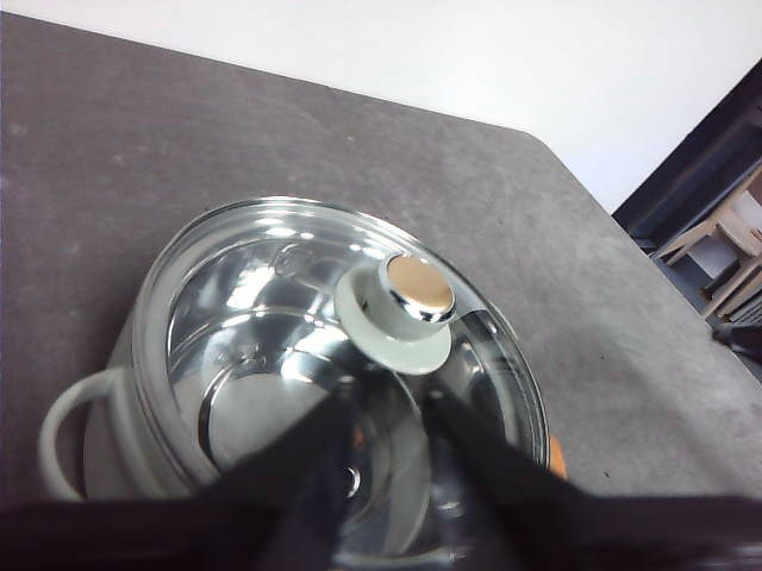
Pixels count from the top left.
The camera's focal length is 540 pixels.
Starting your eye at the lid @ column 279, row 300 in the image and moving it to the handle @ column 97, row 386, does your gaze move right or left? -> Left.
To slide the handle @ column 97, row 386 away from the lid @ column 279, row 300, which way do I push it, right or left, from the camera's view? -> Left.
If the handle @ column 97, row 386 were perfectly sharp in this shot, would any blur on the lid @ column 279, row 300 come from it being behind the focus or in front of the focus? -> Behind the focus.
Assuming they are the same real size, which would fill more of this camera's frame, the lid @ column 279, row 300 or the handle @ column 97, row 386? -> The handle.
